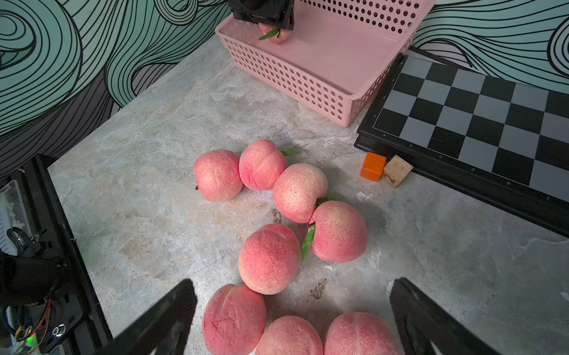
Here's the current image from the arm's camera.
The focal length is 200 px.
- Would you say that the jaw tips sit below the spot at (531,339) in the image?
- No
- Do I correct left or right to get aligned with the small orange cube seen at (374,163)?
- Right
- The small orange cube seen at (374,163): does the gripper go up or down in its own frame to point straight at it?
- Down
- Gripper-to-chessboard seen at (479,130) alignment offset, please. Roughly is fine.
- 27 cm to the right, 2 cm up
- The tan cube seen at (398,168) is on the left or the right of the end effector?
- Right
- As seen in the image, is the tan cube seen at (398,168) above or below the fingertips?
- Above
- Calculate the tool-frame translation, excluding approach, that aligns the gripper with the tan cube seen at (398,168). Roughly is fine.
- 16 cm to the right, 3 cm down
